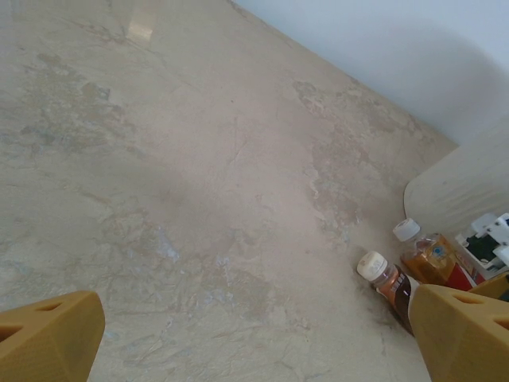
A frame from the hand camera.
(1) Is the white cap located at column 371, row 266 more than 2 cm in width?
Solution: yes
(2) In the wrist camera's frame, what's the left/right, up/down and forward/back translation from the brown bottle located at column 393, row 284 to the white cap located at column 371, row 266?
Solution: left 2.2 cm, up 1.9 cm and forward 0.6 cm
